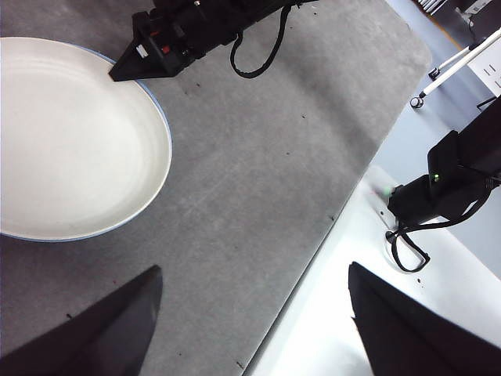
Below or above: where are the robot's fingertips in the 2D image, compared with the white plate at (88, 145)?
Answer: below
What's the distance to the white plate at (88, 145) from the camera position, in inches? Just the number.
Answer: 13.0
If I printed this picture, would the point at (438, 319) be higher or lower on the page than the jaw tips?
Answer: lower
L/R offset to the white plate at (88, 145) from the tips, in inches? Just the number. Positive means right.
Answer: -6.2
